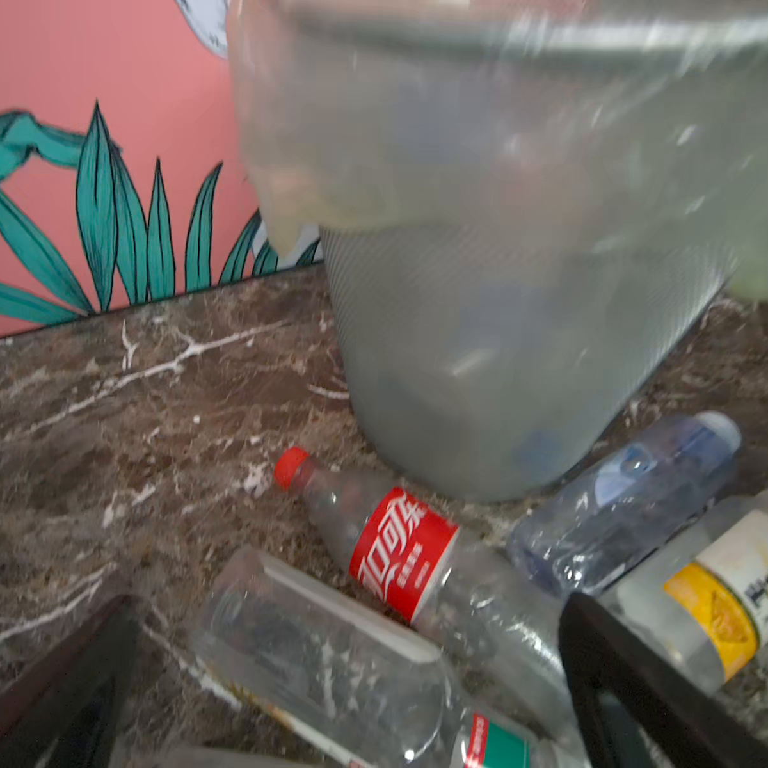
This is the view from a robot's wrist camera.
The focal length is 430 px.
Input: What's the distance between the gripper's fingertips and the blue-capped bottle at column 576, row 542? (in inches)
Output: 8.5 in
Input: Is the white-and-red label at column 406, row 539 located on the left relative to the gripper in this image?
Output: nope
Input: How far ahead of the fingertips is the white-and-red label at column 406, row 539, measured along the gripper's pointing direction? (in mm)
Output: 121 mm
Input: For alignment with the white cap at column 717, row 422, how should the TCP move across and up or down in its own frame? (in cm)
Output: right: 26.6 cm / down: 7.8 cm
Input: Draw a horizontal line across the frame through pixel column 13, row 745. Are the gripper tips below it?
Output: nope
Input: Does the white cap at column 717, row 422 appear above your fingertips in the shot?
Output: yep
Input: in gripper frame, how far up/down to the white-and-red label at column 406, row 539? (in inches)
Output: down: 4.2 in
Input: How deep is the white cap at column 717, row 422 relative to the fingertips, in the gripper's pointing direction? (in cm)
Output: 19.1 cm
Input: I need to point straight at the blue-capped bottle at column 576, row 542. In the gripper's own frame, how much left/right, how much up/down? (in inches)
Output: right: 5.5 in / down: 4.4 in
